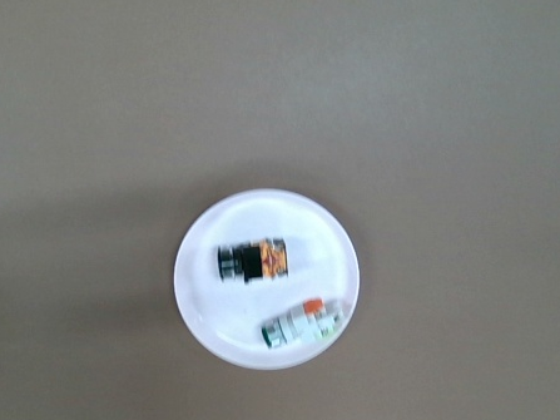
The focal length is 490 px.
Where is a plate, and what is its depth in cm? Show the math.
Location: (224, 312)
Edges: (174, 279), (358, 279)
Size in the image = 358 - 174 = 184 px
Real size ≈ 18.5 cm
Depth = focal length · real size / size in the image = 490 · 18.5 / 184 = 49.3 cm
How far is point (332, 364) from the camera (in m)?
0.52
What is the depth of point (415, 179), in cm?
47.3
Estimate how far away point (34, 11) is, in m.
0.43
